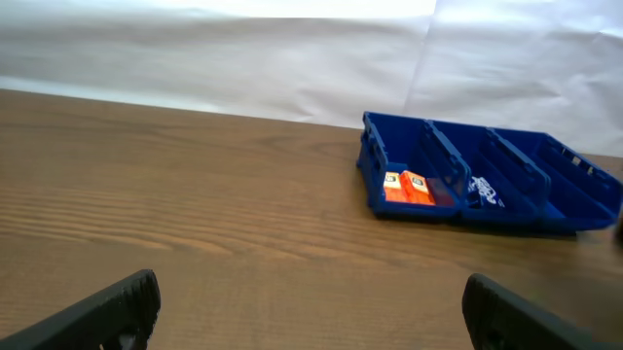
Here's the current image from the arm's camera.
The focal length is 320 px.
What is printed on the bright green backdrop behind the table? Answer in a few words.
The backdrop is white, and looks plain.

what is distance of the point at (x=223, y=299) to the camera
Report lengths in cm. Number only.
27.1

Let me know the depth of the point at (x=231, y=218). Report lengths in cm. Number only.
35.8

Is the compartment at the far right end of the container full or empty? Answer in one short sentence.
The far right compartment looks empty.

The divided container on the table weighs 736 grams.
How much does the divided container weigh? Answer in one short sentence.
The divided container weighs 736 grams.

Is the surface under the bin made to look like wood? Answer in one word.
Yes

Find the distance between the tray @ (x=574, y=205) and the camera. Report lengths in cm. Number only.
41.8

